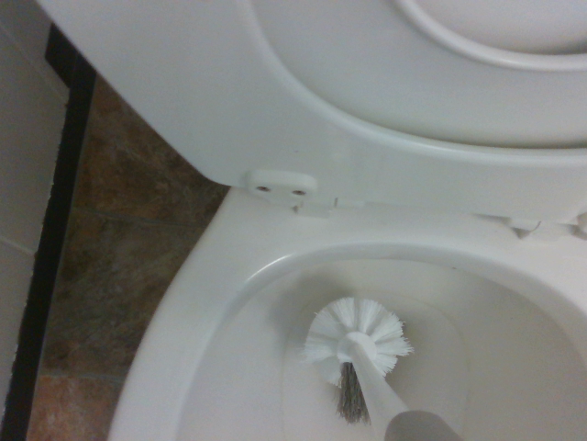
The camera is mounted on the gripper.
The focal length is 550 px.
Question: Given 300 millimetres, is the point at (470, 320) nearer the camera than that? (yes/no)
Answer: No.

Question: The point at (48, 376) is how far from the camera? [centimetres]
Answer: About 64.5 centimetres.

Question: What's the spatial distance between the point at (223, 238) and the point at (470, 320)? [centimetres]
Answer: About 25.8 centimetres.

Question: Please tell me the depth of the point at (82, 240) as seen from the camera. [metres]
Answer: About 0.680 metres.

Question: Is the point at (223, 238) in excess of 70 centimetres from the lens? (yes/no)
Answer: No.

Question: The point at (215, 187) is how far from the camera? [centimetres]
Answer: About 71.1 centimetres.

